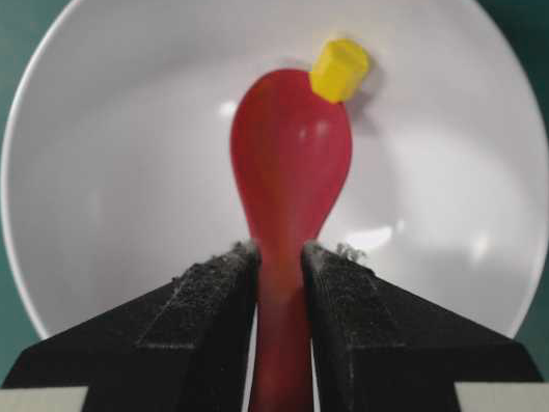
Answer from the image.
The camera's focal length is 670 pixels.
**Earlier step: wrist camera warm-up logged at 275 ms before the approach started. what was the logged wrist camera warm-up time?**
275 ms

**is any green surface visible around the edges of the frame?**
yes, in the corners

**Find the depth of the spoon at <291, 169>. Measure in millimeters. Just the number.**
186

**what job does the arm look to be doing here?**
scooping a small block with a spoon

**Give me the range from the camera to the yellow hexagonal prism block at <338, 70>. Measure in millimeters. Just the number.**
199

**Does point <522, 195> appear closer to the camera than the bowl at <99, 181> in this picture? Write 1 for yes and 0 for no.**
1

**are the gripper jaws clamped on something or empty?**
clamped on something

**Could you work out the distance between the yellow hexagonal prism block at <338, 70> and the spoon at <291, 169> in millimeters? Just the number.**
35

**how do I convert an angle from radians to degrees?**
Multiply the radians by 180 and divide by pi.

